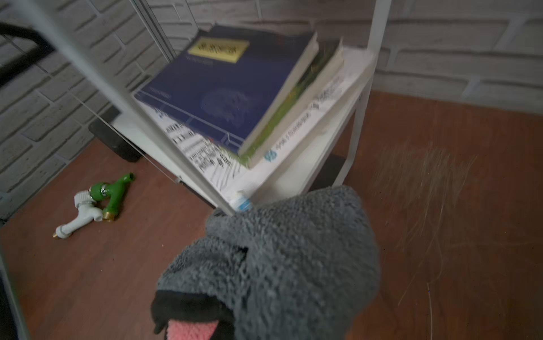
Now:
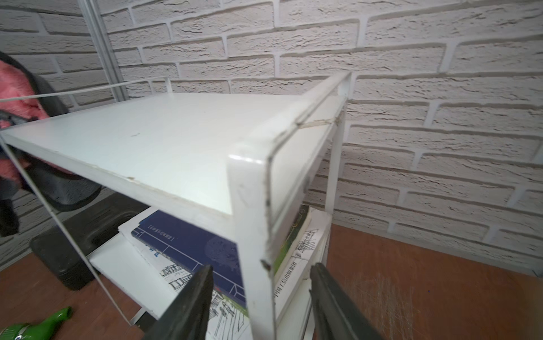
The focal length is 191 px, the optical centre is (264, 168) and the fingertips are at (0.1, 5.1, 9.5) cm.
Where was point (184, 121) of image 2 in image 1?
out of view
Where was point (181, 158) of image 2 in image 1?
out of view
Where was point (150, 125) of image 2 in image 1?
out of view
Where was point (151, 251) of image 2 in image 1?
[156, 113]
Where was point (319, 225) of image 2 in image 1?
[354, 69]
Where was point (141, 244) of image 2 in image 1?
[147, 107]
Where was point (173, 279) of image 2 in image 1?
[176, 136]
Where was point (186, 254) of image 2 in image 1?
[181, 108]
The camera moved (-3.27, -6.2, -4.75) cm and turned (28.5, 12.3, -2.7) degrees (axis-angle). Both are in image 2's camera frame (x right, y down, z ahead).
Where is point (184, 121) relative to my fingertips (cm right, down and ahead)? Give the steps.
Match in image 1: out of view, so can't triangulate
Depth by eye ≈ 17.5 cm
Right of the camera ≈ -7.3 cm
Down from the camera ≈ -4.0 cm
Offset = (right, down, depth) - fingertips = (-7.3, -4.0, 17.5) - (0.1, 5.1, 9.5) = (-7.4, -9.1, 8.0) cm
Between the fingers? no
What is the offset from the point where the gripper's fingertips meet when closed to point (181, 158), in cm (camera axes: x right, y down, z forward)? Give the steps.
Match in image 1: out of view, so can't triangulate
Depth by eye ≈ 10.9 cm
Right of the camera = (x - centre x) · depth / focal length = (181 - 264) · 10.9 / 191 = -4.7 cm
Down from the camera = (y - centre y) · depth / focal length = (158 - 168) · 10.9 / 191 = -0.6 cm
Offset = (right, down, depth) - fingertips = (-4.7, -0.6, 10.9) - (0.1, 5.1, 9.5) = (-4.8, -5.7, 1.4) cm
Between the fingers? no
